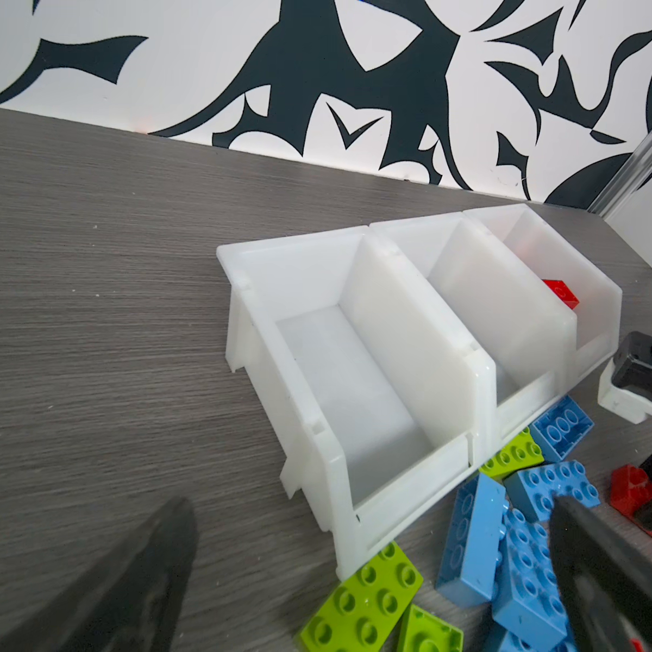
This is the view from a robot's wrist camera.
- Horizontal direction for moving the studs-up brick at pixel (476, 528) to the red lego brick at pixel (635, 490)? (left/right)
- Right
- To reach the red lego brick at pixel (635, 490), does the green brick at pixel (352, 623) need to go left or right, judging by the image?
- Right
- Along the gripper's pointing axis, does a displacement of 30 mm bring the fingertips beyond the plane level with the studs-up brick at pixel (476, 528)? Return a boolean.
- False
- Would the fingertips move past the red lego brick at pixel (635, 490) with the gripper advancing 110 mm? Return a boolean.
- False
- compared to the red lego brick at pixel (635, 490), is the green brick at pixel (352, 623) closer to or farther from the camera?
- Closer
